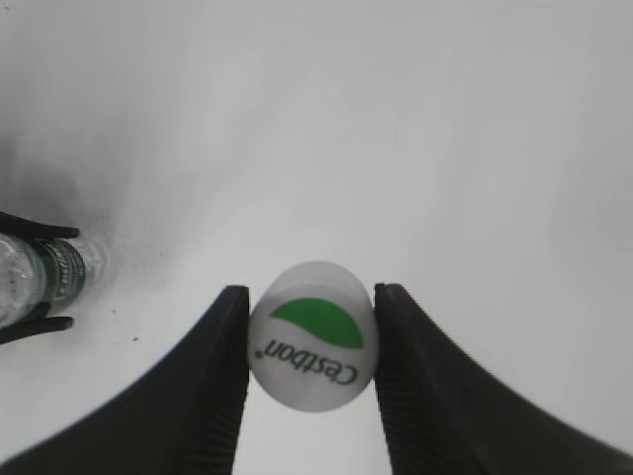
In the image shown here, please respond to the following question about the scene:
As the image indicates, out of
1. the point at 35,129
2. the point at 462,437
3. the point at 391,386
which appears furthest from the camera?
the point at 35,129

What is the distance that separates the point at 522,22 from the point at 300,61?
0.171 meters

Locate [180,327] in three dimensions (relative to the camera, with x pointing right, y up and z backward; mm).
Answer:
(-104, -81, -367)

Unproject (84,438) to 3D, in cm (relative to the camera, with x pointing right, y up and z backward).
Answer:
(-3.0, -2.8, -6.3)

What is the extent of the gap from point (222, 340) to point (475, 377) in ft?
0.147

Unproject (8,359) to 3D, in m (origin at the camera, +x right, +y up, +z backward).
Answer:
(-0.231, -0.104, -0.364)

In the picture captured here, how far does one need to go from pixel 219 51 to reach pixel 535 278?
0.295 metres

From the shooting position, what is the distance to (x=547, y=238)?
0.372 meters

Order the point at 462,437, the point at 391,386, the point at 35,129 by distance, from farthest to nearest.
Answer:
the point at 35,129 > the point at 391,386 > the point at 462,437

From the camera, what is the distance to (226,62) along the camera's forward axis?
36.6 centimetres

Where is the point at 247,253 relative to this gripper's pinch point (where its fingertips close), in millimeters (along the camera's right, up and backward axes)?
(-53, -1, -246)

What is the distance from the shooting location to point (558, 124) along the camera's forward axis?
371mm

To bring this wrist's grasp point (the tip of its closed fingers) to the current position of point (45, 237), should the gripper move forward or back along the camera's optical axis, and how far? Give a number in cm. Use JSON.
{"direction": "forward", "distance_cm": 18.4}

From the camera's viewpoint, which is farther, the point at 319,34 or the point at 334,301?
the point at 319,34

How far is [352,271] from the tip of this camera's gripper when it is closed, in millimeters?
250

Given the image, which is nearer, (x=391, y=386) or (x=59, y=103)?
(x=391, y=386)

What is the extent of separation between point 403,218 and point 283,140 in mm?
109

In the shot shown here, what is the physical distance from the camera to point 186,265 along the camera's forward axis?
0.367 metres

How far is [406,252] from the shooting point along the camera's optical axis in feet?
1.213

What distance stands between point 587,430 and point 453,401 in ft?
1.254

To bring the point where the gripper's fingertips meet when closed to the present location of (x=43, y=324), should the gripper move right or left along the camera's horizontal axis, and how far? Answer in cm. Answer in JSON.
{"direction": "left", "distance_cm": 16.4}

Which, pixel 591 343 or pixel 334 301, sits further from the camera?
pixel 591 343

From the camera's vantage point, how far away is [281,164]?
1.204 ft

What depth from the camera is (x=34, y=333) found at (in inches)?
11.37

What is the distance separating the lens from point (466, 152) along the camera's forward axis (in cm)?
37.0

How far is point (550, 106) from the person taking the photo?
0.371 m

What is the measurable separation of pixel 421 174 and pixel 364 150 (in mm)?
47
